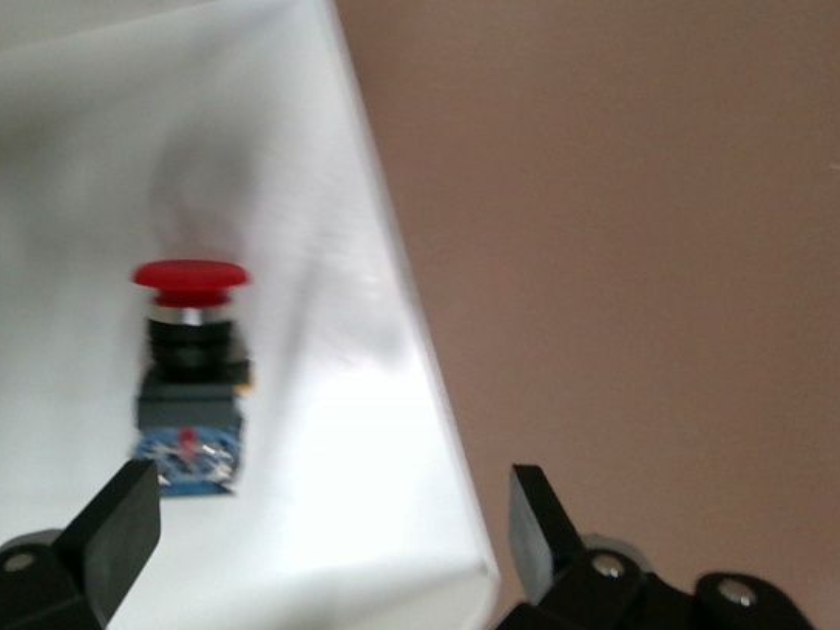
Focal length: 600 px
How far is the red button at (190, 369) displaced sideways from the gripper fingers?
left 58 millimetres
how far forward must the claw go to be level with the red button at (190, 369)
59 millimetres
